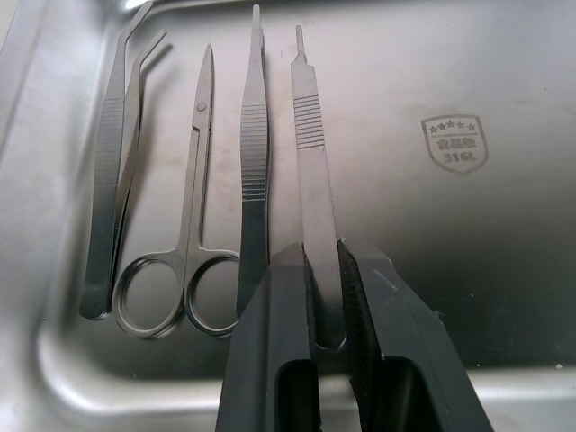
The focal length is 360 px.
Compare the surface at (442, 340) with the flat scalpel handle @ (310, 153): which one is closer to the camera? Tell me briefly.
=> The surface at (442, 340), it seems.
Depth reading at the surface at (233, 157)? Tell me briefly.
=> Estimated at 12.7 centimeters.
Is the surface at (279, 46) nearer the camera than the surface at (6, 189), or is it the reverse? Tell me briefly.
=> Pretty sure it's the surface at (6, 189).
